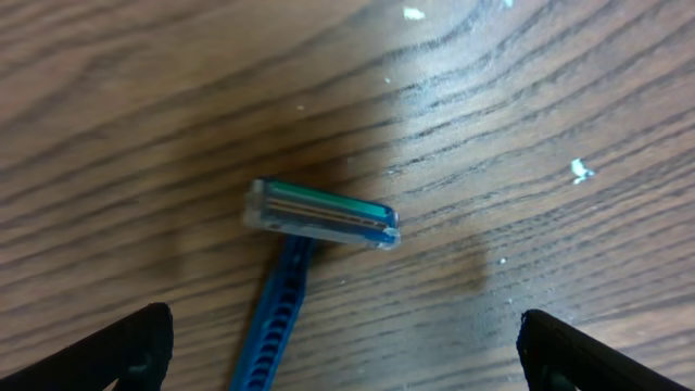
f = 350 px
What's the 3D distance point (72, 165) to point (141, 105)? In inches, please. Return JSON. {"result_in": 1.1}
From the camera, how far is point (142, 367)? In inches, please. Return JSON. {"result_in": 3.2}
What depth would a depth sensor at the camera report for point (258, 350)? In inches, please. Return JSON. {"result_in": 4.4}
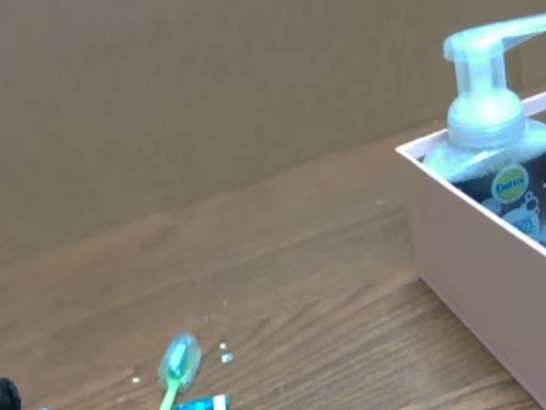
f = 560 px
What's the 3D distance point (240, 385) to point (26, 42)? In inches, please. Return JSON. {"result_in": 14.6}
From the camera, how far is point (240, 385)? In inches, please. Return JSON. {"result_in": 13.9}
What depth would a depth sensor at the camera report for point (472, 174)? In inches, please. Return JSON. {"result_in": 11.9}
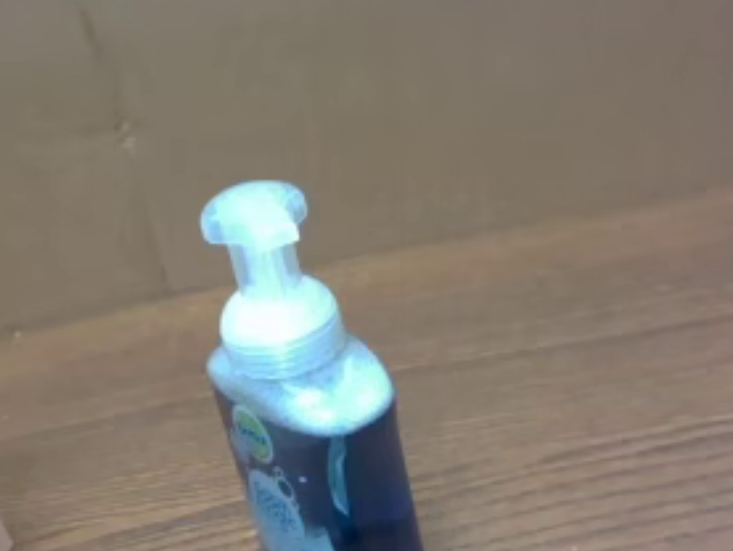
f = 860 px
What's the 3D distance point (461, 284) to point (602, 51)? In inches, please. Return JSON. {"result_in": 6.8}
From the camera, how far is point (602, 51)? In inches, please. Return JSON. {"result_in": 23.4}
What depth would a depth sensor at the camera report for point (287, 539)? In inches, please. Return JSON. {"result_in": 12.8}
